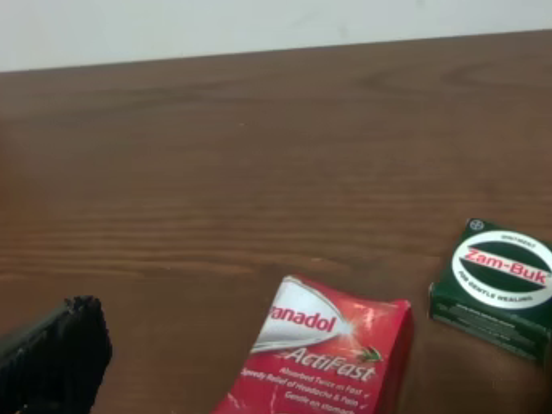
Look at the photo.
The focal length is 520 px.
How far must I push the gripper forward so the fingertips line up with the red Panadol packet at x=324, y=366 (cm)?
The axial distance from the jaws to the red Panadol packet at x=324, y=366 is 9.0 centimetres.
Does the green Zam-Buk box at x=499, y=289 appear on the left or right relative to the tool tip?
From the hand's current position, the green Zam-Buk box at x=499, y=289 is to the right.
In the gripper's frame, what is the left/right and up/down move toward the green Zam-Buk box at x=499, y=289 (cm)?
To center the green Zam-Buk box at x=499, y=289 on the tool axis, the gripper moves 8.3 centimetres to the right and 11.6 centimetres down.
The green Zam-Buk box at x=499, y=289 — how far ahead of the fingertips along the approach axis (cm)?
The remaining forward travel before the fingers are even with the green Zam-Buk box at x=499, y=289 is 13.4 centimetres.
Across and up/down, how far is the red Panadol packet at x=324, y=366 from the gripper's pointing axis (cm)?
Aligning the claw with the red Panadol packet at x=324, y=366 in gripper coordinates takes 0.5 centimetres to the left and 12.0 centimetres down.
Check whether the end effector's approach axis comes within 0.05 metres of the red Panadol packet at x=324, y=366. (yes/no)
No
